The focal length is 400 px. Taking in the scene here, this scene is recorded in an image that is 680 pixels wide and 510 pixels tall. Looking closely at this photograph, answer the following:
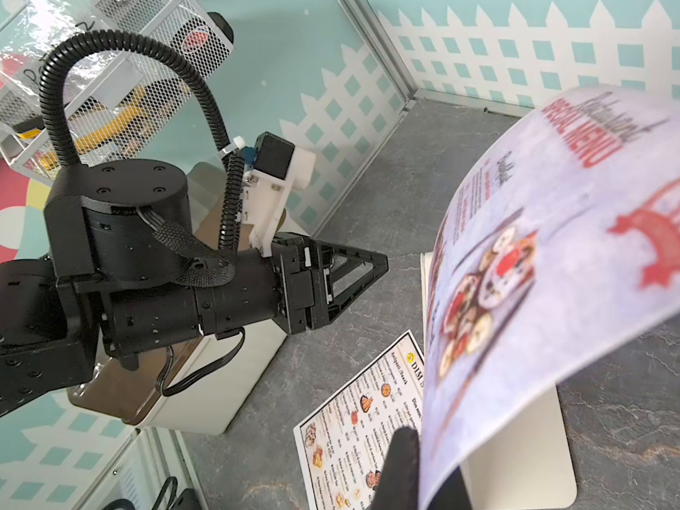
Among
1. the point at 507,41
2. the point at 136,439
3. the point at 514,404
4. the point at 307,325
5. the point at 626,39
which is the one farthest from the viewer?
the point at 136,439

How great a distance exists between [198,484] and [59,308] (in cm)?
46.6

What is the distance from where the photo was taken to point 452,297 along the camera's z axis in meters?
0.089

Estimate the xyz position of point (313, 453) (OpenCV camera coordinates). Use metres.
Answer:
(-0.027, 0.241, 0.552)

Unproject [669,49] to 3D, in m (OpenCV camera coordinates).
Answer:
(0.365, -0.213, 0.369)

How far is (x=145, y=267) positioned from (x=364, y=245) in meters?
0.427

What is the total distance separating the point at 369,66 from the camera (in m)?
0.792

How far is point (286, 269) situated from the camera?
0.311m

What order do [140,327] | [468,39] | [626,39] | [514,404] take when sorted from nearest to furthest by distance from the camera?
[514,404] < [140,327] < [626,39] < [468,39]

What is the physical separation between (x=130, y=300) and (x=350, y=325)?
0.357m

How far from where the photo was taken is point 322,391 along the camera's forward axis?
59.0 cm

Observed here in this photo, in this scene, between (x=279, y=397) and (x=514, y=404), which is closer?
(x=514, y=404)

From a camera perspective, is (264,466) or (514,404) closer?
(514,404)

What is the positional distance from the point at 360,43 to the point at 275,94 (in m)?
0.195

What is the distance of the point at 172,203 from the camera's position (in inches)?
10.76

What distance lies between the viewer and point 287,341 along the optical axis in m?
0.685

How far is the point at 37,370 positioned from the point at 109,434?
0.609 metres

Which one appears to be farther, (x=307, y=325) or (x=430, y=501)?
(x=307, y=325)

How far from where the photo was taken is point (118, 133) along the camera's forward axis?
518 mm

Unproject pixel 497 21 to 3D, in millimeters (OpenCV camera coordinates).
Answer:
(225, -312, 520)

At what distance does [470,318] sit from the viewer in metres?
0.079

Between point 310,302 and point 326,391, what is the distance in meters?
0.303

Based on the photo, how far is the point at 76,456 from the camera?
79.3cm
